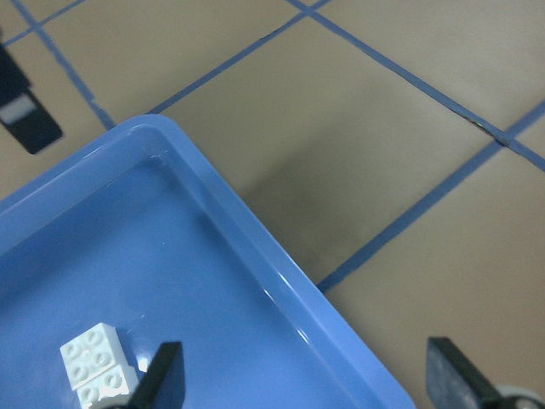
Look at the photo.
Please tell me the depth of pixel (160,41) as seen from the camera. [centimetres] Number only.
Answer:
44.2
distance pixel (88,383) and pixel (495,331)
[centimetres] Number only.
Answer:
26.5
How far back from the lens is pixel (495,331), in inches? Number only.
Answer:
10.0
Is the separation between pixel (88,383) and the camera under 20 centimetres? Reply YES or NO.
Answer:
NO
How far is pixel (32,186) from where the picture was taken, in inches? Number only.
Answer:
13.0
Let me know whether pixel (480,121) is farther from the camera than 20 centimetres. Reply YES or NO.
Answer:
YES
